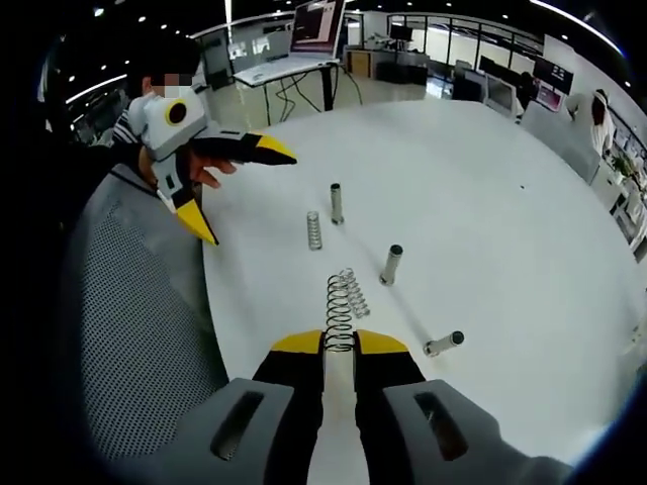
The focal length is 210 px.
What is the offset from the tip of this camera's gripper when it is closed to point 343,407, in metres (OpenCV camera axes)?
(0.006, 0.088, 0.023)

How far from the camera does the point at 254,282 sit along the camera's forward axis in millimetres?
233

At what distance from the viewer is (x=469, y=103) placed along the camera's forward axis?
70.4cm

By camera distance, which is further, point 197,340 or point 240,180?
point 240,180

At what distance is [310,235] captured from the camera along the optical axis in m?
0.27

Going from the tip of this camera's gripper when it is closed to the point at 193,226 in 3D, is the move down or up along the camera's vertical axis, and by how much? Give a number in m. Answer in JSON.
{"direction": "up", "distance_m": 0.074}

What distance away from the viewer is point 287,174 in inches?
14.02

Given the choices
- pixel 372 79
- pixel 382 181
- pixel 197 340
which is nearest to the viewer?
pixel 197 340

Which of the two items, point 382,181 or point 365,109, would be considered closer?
point 382,181

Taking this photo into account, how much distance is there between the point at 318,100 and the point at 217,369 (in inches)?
113.53

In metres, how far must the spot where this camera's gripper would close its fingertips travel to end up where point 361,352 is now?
0.04

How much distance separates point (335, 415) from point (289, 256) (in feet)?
0.60

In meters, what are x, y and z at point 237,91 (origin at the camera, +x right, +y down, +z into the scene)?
(-2.030, -3.180, 3.454)

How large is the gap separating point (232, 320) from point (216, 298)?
0.04 meters

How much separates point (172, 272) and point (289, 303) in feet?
0.54

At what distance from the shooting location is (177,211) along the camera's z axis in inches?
6.40

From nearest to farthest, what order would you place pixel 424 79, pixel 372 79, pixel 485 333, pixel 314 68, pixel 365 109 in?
pixel 485 333
pixel 314 68
pixel 365 109
pixel 424 79
pixel 372 79

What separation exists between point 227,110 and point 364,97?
212.9cm

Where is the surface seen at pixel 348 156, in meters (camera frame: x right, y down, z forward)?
(0.031, -0.157, 0.381)

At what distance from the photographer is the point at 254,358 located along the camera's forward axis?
18.0cm

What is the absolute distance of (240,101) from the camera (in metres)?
2.87

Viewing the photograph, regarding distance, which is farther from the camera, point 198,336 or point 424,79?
point 424,79

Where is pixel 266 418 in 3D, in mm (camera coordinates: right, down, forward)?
(-18, 49, 41)

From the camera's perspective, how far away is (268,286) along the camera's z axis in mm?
229

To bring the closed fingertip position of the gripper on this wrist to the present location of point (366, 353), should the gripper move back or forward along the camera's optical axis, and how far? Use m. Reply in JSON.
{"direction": "back", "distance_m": 0.042}

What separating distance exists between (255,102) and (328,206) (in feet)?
11.24

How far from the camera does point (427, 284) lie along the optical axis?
0.715 ft
